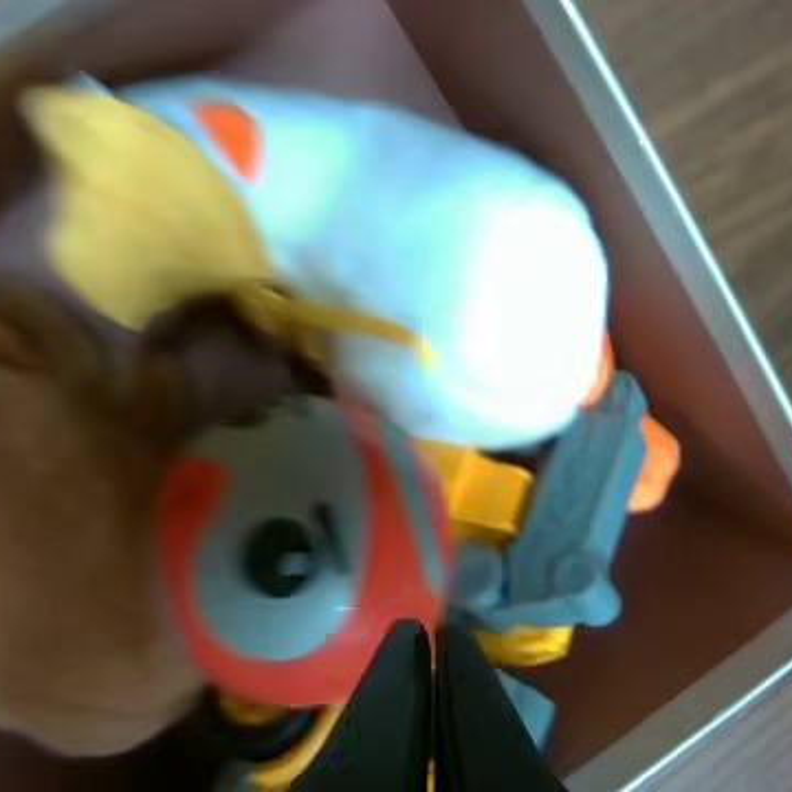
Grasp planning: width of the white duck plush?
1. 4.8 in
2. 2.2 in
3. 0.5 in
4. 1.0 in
2
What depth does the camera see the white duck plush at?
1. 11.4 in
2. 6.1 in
2
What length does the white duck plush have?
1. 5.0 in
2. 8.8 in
1
